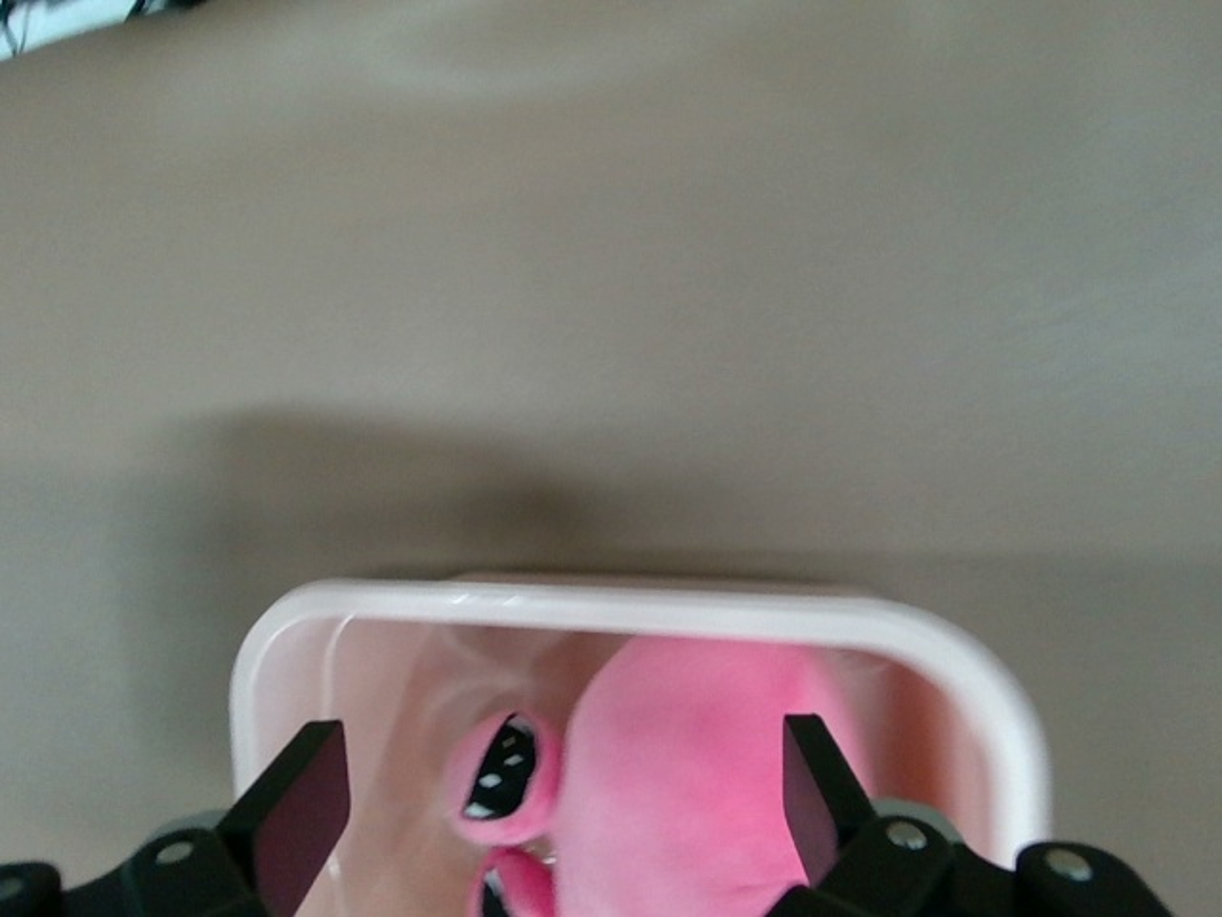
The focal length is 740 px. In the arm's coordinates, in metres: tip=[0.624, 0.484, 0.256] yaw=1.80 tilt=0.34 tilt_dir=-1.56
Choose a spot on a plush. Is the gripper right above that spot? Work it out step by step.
Plush: pixel (659, 812)
Where the gripper would land: (681, 612)
Error right in the image ≈ -0.010 m
Error up in the image ≈ -0.080 m
Image right, in the arm's axes = (cos(yaw), sin(yaw)) = (cos(1.80), sin(1.80)) = (-0.227, 0.974)
Image up, in the arm's axes = (-sin(yaw), cos(yaw)) = (-0.974, -0.227)
Move = error right × image right + error up × image up = -0.010 × (-0.227, 0.974) + (-0.080) × (-0.974, -0.227) = (0.080, 0.008) m
New position = tip + move = (0.624, 0.484) + (0.080, 0.008) = (0.704, 0.492) m
Distance to move = √(0.080² + 0.008²) = 0.080 m
Lined up (within 0.02 m)? 0.080 ≥ 0.02, so no
